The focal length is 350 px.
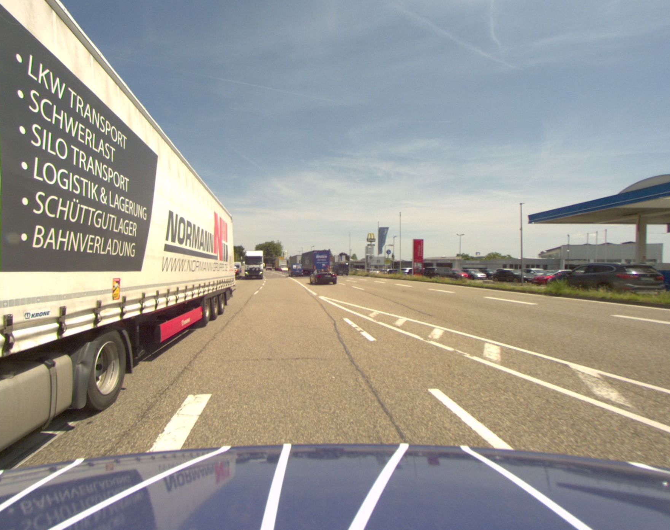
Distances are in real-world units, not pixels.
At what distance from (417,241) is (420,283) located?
1195cm

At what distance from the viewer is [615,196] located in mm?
22094

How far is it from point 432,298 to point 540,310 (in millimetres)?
4688

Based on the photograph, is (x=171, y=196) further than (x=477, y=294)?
No

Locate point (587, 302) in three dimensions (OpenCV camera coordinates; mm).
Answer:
(8929, 1376, 13897)

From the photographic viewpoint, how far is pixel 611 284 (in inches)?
634

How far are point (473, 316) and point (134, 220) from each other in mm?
9564

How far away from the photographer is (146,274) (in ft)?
14.9

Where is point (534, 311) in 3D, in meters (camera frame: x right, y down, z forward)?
(6.02, 1.47, 11.66)

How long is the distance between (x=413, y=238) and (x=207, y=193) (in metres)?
30.9

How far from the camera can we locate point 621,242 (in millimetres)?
74209

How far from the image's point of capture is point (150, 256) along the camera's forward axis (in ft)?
15.7

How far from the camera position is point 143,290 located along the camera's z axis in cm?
451

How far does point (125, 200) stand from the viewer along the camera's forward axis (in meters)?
4.02

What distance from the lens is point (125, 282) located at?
3.88 metres

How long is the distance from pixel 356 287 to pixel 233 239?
1124 centimetres

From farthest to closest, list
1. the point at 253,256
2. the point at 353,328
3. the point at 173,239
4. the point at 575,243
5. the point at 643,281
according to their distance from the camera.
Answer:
1. the point at 575,243
2. the point at 253,256
3. the point at 643,281
4. the point at 353,328
5. the point at 173,239

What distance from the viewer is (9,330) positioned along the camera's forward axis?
2167 mm

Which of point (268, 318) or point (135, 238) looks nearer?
point (135, 238)

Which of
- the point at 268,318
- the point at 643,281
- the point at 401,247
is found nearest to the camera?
the point at 268,318

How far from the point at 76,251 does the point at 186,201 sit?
170 inches

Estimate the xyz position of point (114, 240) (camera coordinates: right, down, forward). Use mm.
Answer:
(-2539, -278, 3635)

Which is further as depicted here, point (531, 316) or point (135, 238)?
point (531, 316)
